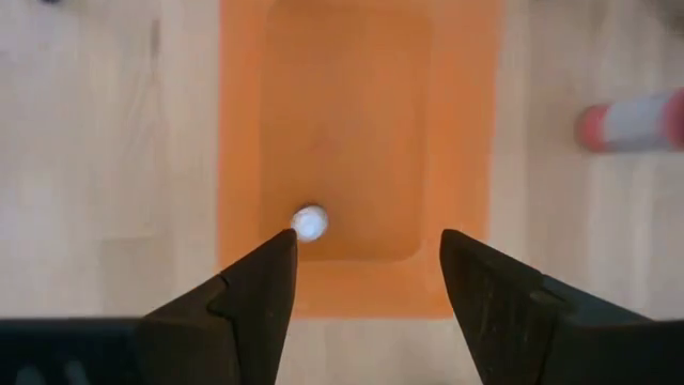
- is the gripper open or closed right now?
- it's open
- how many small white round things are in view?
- there's just one small white round thing.
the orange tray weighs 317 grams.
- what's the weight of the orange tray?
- the orange tray weighs 317 grams.
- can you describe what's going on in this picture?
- a black gripper is pointing down at an orange tray on a light wooden surface, with a small white round object inside the tray. off to the right there's a blurry cylinder with red ends and a pale middle. a bit of something dark also shows at the top left edge.
- To get my fingers lined up with the orange tray located at column 464, row 160, which way and how far do I move sideways? Round it.
- 7 cm right
